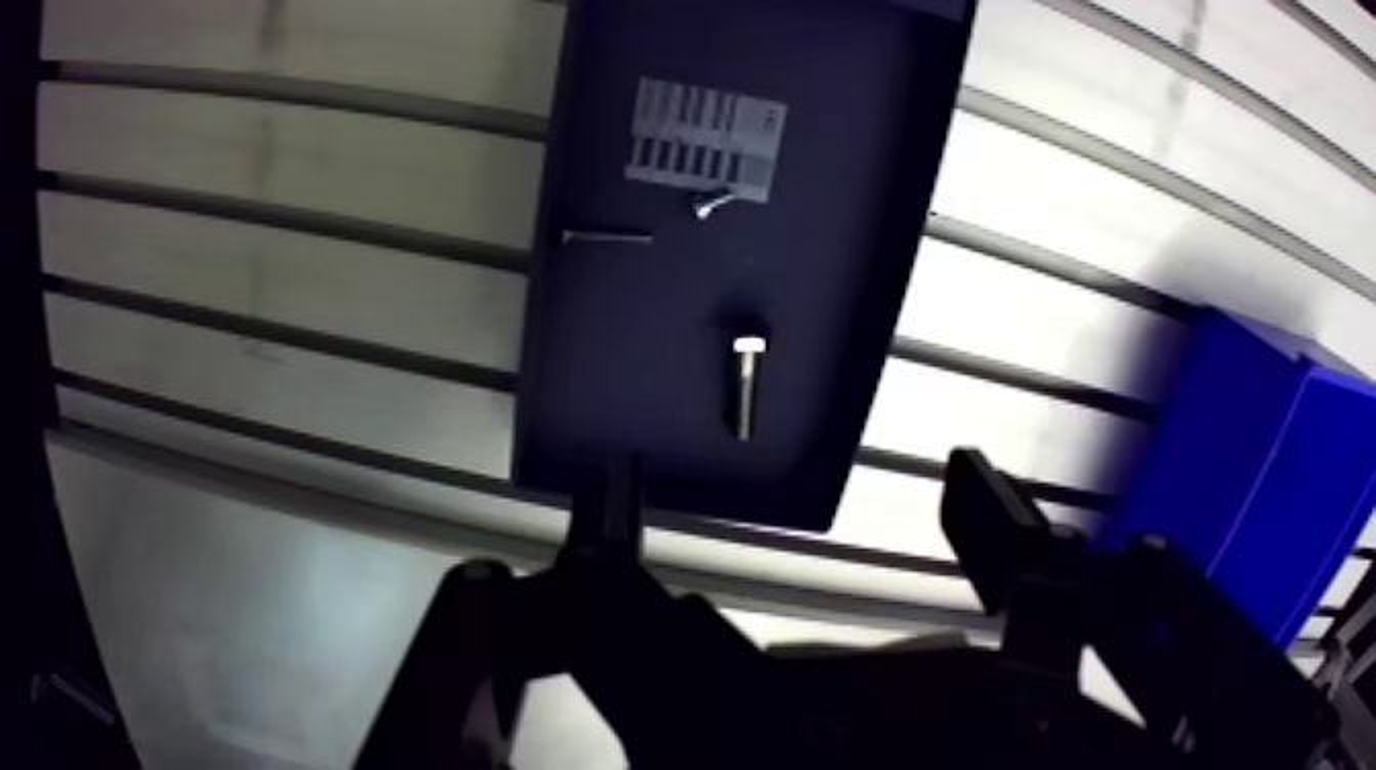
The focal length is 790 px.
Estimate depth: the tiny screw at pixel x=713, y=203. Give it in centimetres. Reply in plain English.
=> From the viewpoint of this photo, the tiny screw at pixel x=713, y=203 is 26.3 centimetres away.
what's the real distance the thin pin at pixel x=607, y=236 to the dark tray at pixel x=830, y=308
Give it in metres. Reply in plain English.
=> The distance of the thin pin at pixel x=607, y=236 from the dark tray at pixel x=830, y=308 is about 0.086 metres.
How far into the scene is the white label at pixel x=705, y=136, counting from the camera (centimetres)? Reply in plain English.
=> The estimated depth of the white label at pixel x=705, y=136 from the camera is 25.7 centimetres.
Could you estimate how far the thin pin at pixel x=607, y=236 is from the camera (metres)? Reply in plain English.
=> The thin pin at pixel x=607, y=236 lies at roughly 0.268 metres from the camera.
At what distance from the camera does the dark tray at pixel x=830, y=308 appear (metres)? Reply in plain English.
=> The camera sees the dark tray at pixel x=830, y=308 at a depth of 0.285 metres.
